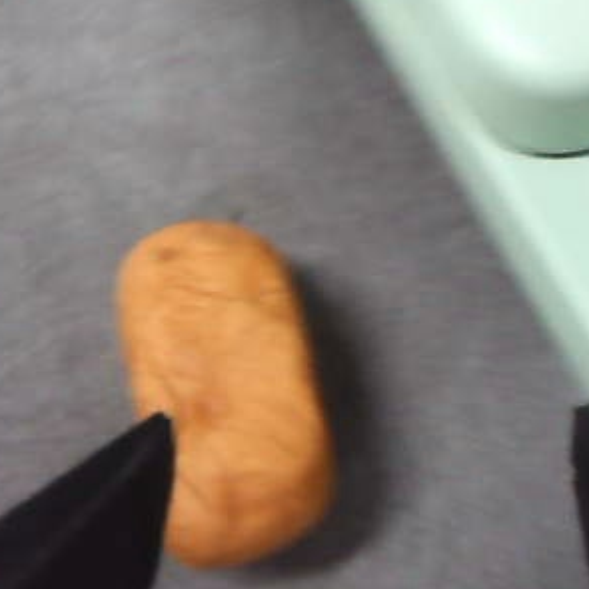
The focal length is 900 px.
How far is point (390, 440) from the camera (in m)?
0.261
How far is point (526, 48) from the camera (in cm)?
22.3
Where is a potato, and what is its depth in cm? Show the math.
Pixel: (206, 298)
Edges: (188, 222), (263, 557)
Apparent size = √((263 - 188)² + (557 - 222)²) = 343 px
True size ≈ 8.8 cm
Depth = focal length · true size / apparent size = 900 · 8.8 / 343 = 23.1 cm
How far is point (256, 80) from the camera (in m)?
0.318
